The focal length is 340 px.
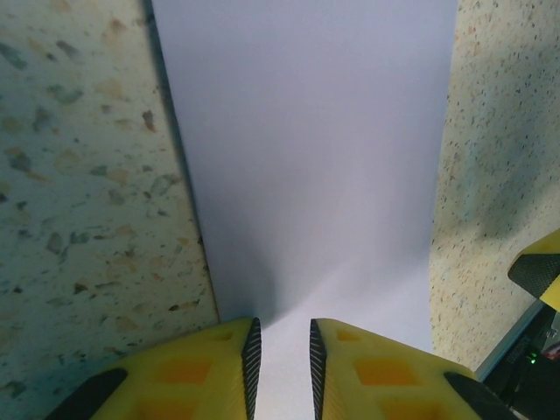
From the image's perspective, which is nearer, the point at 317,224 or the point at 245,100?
the point at 245,100

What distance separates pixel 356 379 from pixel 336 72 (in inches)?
2.69

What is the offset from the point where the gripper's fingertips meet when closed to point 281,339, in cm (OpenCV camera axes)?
(-0.1, 0.5, 1.0)

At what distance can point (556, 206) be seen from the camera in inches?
10.78

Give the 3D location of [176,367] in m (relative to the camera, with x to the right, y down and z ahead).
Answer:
(-0.021, 0.032, 0.068)

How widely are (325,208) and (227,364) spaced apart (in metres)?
0.050

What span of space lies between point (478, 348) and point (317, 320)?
9.27 inches

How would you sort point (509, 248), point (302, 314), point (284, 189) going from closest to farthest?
point (284, 189) → point (302, 314) → point (509, 248)

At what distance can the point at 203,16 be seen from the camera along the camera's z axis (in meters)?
0.060

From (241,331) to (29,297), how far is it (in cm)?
4.2

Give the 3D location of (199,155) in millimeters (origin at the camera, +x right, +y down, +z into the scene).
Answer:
(-16, -11, 68)

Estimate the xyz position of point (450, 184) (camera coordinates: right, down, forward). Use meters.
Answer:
(0.071, -0.011, 0.142)

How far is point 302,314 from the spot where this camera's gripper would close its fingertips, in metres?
0.014

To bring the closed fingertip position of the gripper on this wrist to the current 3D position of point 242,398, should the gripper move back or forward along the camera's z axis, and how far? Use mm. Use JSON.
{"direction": "back", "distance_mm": 23}

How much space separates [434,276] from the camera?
16.1 cm

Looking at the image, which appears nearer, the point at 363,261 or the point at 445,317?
the point at 363,261

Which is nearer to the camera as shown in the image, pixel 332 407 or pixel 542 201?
pixel 332 407

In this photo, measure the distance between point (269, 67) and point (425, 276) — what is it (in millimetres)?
123

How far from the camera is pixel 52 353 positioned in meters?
0.062

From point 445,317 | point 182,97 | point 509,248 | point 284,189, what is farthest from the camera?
point 509,248

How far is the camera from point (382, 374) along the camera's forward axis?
6.6cm

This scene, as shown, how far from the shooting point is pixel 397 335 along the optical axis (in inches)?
6.15

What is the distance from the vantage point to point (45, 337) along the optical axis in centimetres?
6.0

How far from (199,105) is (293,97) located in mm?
23

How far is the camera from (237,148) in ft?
0.240

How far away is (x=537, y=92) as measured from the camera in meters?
0.172

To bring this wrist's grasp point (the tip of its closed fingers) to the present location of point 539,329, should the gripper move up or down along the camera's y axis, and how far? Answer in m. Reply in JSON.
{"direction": "down", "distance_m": 0.093}
